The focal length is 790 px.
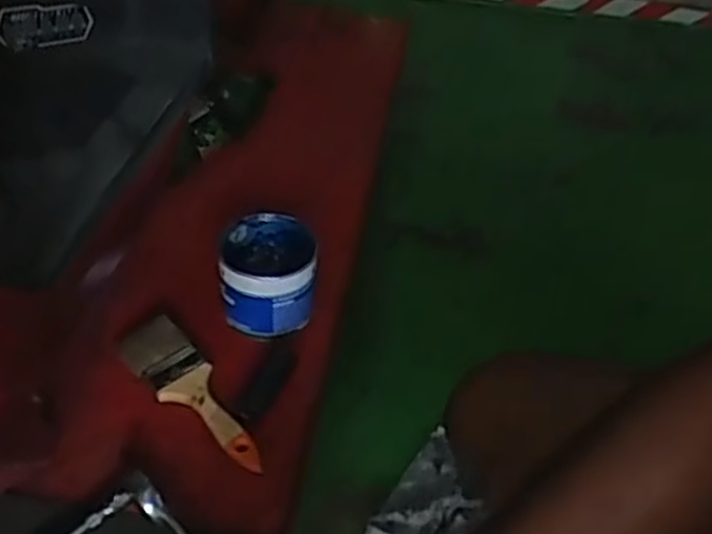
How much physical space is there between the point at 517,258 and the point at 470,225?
0.445 feet

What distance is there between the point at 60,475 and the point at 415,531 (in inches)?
13.89

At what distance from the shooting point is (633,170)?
165.2cm

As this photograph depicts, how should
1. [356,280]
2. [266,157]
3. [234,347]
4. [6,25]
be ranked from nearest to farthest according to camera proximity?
1. [6,25]
2. [234,347]
3. [266,157]
4. [356,280]

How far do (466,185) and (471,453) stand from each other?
101.9cm

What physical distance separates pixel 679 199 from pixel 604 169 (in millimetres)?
204

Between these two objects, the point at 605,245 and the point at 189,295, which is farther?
the point at 605,245

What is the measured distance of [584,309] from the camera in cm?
177.1

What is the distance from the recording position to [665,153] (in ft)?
5.382

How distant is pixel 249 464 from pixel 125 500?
11.0cm

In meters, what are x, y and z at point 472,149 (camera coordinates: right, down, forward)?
(0.226, -0.227, 1.540)

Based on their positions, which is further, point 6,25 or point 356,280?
point 356,280

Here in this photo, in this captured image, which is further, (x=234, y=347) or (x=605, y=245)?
(x=605, y=245)

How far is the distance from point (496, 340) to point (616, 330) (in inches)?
14.25

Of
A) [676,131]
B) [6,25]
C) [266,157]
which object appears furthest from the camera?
[676,131]

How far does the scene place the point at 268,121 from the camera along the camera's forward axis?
3.685 feet

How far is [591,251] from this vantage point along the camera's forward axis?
1723 mm

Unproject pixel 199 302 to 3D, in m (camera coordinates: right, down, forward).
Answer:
(-0.178, 0.040, 0.905)

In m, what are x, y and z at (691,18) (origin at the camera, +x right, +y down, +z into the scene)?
(0.710, -0.526, 1.678)

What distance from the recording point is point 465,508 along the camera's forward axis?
0.838 meters

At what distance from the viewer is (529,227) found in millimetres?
1642

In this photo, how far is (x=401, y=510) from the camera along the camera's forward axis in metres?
0.826

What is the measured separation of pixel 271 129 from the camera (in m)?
1.123
